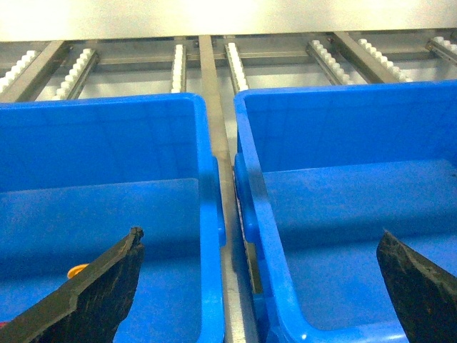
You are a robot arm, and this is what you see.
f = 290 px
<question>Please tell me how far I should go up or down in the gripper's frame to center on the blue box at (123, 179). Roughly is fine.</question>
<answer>down 18 centimetres</answer>
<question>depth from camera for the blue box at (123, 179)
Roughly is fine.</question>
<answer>49 centimetres</answer>
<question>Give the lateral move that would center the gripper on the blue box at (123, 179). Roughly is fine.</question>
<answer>left 20 centimetres</answer>
